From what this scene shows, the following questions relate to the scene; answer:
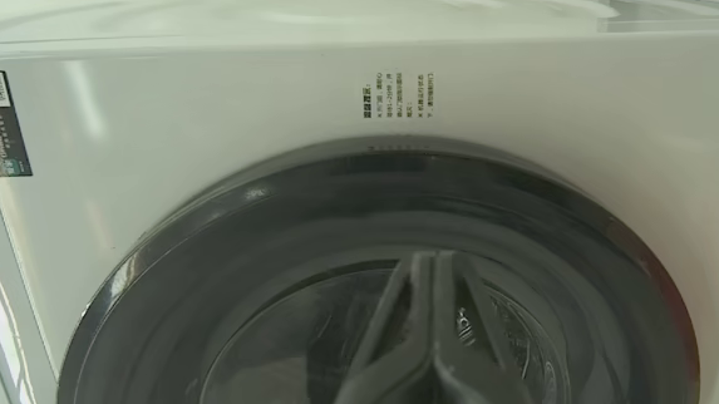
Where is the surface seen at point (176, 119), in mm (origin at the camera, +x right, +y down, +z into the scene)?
(-115, -52, 428)

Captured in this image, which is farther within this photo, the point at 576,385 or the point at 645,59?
the point at 576,385

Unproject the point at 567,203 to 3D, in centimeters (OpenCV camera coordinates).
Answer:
(14.3, 0.1, 40.7)

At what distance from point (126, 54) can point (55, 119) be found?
0.065m

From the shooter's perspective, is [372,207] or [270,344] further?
[270,344]

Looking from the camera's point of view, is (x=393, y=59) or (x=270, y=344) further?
(x=270, y=344)

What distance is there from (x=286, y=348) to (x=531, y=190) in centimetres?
23.5

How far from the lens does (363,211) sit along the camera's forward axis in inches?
16.72

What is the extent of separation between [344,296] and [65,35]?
0.270 metres

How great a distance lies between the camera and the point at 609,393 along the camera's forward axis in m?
0.462

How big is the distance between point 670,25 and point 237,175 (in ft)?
1.064

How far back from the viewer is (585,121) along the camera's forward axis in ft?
1.368

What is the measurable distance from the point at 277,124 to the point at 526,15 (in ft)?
0.782

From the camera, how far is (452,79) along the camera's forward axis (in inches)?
16.20

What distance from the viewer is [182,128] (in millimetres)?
429

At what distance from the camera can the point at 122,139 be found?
435 mm

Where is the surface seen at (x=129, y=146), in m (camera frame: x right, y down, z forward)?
(-0.146, -0.035, 0.435)

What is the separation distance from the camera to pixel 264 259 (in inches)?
17.24

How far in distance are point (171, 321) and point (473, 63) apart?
0.892 ft

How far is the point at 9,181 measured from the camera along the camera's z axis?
1.472ft

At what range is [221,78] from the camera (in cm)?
41.8
